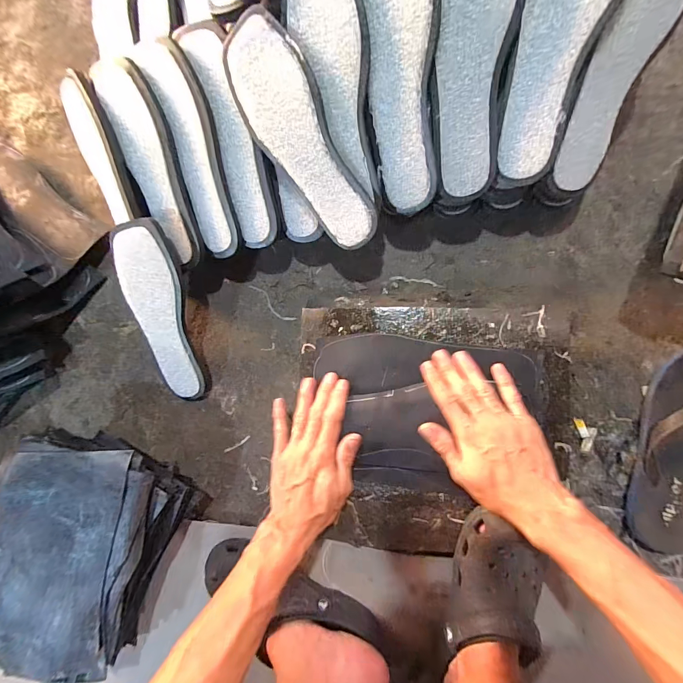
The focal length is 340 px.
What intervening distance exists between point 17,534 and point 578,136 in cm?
81.9

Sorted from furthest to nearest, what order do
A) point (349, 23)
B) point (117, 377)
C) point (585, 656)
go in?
point (117, 377)
point (585, 656)
point (349, 23)

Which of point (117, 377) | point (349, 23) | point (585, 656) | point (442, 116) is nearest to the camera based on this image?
point (349, 23)

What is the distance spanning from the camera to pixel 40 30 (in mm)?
592

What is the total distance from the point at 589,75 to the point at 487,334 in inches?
11.13

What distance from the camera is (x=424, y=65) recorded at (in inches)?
13.54

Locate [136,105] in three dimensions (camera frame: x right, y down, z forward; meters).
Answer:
(-0.242, -0.277, 0.405)

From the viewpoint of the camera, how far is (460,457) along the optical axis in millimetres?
387

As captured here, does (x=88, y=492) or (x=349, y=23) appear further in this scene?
(x=88, y=492)

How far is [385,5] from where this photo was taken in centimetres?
33.2

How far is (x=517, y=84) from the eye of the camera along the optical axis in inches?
14.10

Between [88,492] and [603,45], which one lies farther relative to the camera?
[88,492]

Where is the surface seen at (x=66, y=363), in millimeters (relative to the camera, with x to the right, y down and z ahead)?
(-461, 37, 576)

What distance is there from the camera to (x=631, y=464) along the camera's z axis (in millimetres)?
438

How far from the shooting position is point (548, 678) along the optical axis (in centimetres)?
44.4

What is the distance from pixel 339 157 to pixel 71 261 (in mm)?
448

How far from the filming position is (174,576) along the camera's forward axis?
0.512 m

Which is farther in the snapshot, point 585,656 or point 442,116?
point 585,656

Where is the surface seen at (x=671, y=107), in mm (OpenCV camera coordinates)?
(429, -304, 447)

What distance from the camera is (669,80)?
446 millimetres

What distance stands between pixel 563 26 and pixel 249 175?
0.354 metres

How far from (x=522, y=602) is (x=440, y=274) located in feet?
1.315

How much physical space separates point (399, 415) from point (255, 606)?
245 mm
